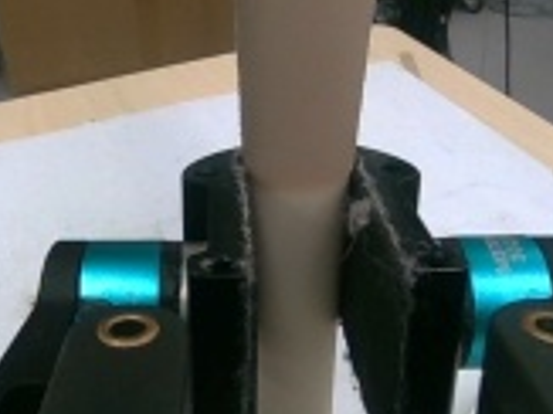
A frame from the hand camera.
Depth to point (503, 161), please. 51.2 centimetres
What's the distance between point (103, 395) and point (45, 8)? 187.1 centimetres
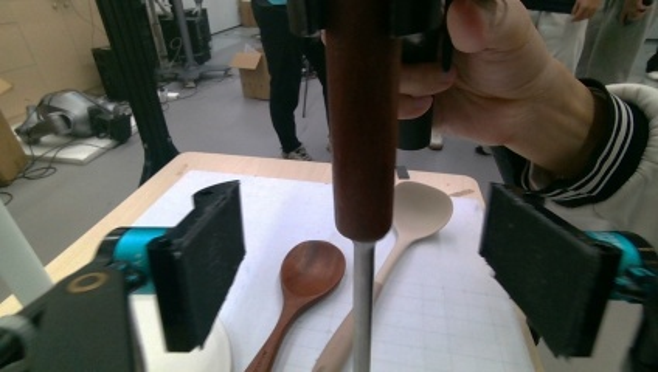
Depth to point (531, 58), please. 16.8 centimetres
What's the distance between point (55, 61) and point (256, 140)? 163.8 centimetres
